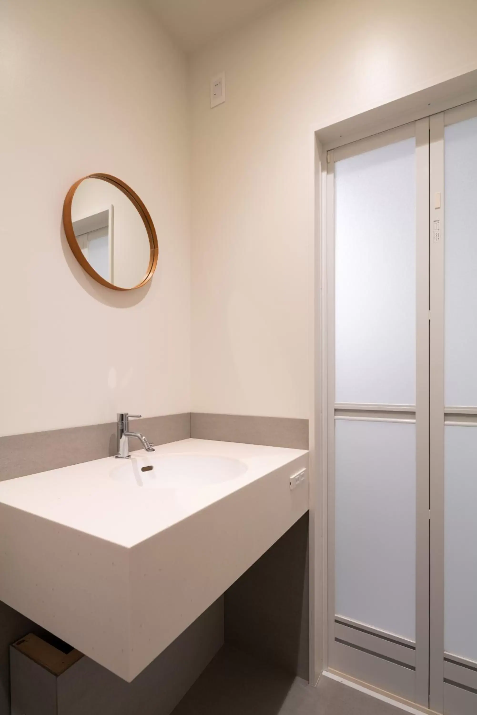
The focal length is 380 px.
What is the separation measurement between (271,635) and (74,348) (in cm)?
134

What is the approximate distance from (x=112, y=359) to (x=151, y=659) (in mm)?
914

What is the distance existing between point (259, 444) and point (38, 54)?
1460mm

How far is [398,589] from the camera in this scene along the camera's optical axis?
1367 millimetres

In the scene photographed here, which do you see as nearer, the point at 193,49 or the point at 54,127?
the point at 54,127

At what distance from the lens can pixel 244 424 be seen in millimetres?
1565

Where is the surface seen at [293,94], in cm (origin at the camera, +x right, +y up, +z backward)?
(21, 103, -150)

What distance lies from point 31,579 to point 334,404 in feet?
3.62

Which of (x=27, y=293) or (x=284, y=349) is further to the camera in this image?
(x=284, y=349)

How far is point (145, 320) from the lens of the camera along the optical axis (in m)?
1.49

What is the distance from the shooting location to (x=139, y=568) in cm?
62

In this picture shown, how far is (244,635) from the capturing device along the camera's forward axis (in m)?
1.59

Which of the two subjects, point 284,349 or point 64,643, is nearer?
point 64,643

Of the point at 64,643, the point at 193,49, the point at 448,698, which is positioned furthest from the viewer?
the point at 193,49

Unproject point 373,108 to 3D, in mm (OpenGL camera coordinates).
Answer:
(467, 864, -1327)

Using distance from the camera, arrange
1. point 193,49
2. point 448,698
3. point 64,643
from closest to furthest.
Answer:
point 64,643
point 448,698
point 193,49

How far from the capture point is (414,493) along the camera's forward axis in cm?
135

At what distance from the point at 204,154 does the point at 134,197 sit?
1.59 feet

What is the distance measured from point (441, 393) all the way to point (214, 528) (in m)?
0.92

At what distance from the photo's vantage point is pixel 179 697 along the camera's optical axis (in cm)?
135

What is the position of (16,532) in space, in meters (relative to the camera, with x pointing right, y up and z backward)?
(-0.46, -0.36, -0.80)

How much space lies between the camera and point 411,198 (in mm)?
1364

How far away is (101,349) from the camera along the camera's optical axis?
4.27 ft
